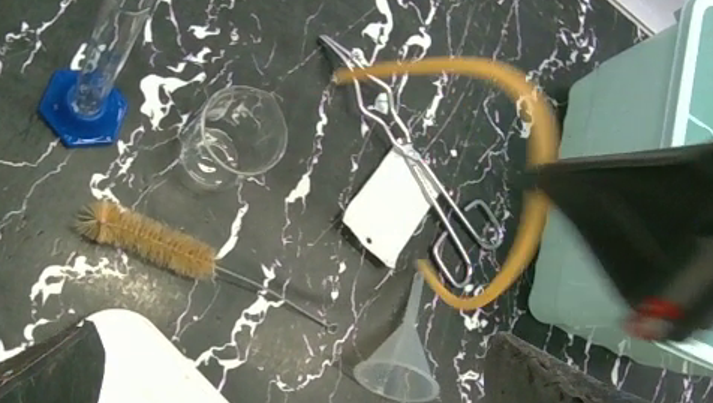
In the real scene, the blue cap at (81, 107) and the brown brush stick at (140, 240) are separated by 9.3 centimetres, point to point.
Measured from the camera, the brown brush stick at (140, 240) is 41.6 centimetres away.
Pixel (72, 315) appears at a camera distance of 39.9 centimetres.
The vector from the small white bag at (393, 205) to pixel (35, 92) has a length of 27.8 centimetres.
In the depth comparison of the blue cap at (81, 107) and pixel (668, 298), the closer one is pixel (668, 298).
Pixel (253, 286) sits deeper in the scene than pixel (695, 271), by 23.4 centimetres.
